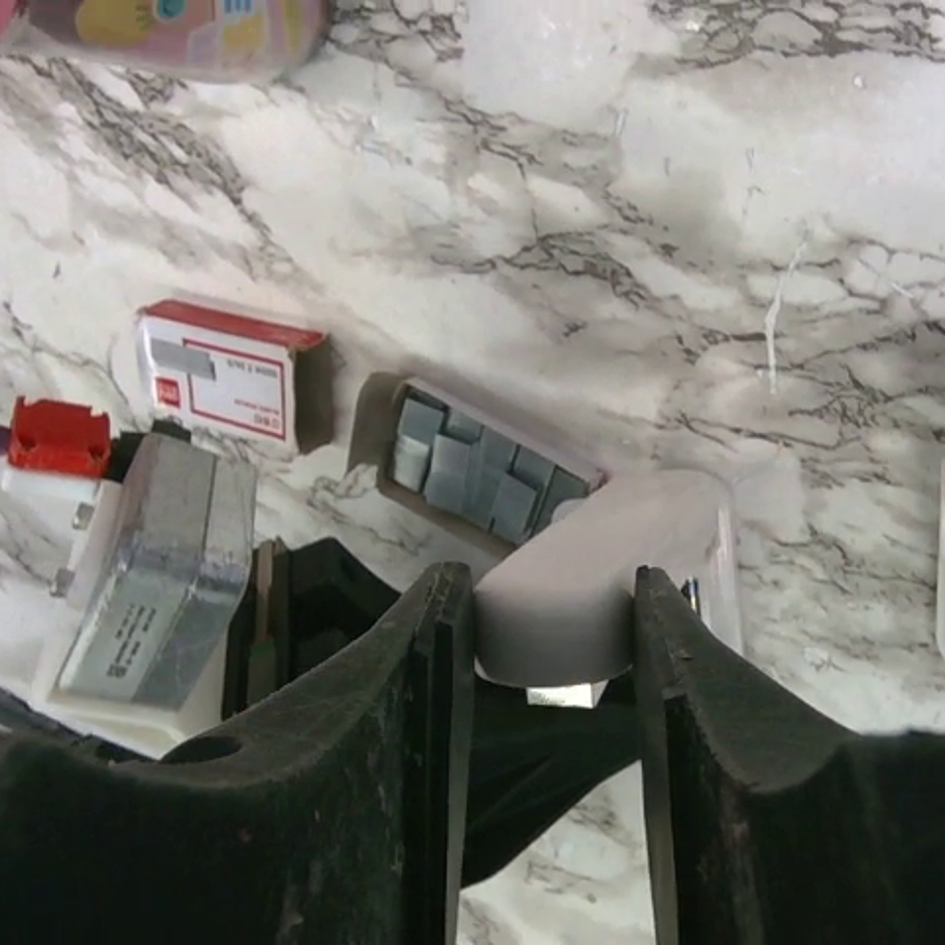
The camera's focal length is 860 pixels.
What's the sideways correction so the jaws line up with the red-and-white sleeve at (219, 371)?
That's 115 mm to the left.

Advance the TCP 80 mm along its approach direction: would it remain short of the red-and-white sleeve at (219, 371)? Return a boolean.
True

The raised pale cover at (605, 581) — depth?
Looks like 141 mm.

